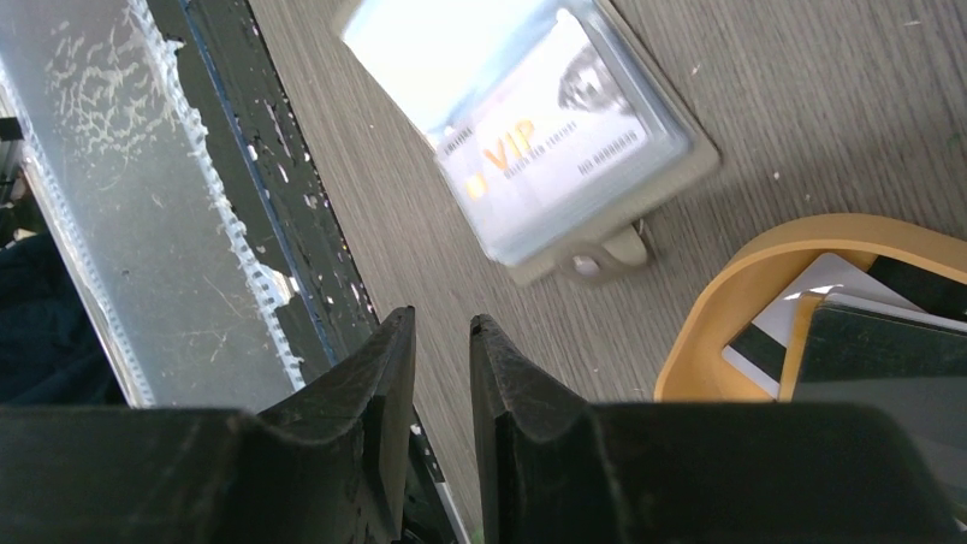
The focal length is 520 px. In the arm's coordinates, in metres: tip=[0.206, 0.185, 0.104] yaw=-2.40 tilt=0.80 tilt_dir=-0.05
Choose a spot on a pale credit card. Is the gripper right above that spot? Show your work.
Pale credit card: pixel (553, 129)
Going straight down, the gripper lands at: (570, 247)
Gap right in the image ≈ -0.007 m
Gap up in the image ≈ 0.049 m
Image right, in the arm's axes = (cos(yaw), sin(yaw)) = (cos(-2.40), sin(-2.40)) = (-0.737, -0.675)
Image up, in the arm's axes = (-sin(yaw), cos(yaw)) = (0.675, -0.737)
Move = gap right * image right + gap up * image up = -0.007 * (-0.737, -0.675) + 0.049 * (0.675, -0.737) = (0.038, -0.031) m
New position = tip + move = (0.206, 0.185) + (0.038, -0.031) = (0.244, 0.154) m
Distance to move = sqrt(0.038^2 + (-0.031)^2) = 0.049 m
Lined up (within 0.02 m)? 0.049 >= 0.02, so no
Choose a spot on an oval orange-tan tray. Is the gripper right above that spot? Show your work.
Oval orange-tan tray: pixel (699, 378)
Going straight down, the gripper lands at: (570, 247)
Gap right in the image ≈ 0.059 m
Gap up in the image ≈ -0.038 m
Image right, in the arm's axes = (cos(yaw), sin(yaw)) = (cos(-2.40), sin(-2.40)) = (-0.737, -0.675)
Image up, in the arm's axes = (-sin(yaw), cos(yaw)) = (0.675, -0.737)
Move = gap right * image right + gap up * image up = 0.059 * (-0.737, -0.675) + (-0.038) * (0.675, -0.737) = (-0.069, -0.012) m
New position = tip + move = (0.206, 0.185) + (-0.069, -0.012) = (0.137, 0.173) m
Distance to move = sqrt((-0.069)^2 + (-0.012)^2) = 0.070 m
Lined up (within 0.02 m)? 0.070 >= 0.02, so no
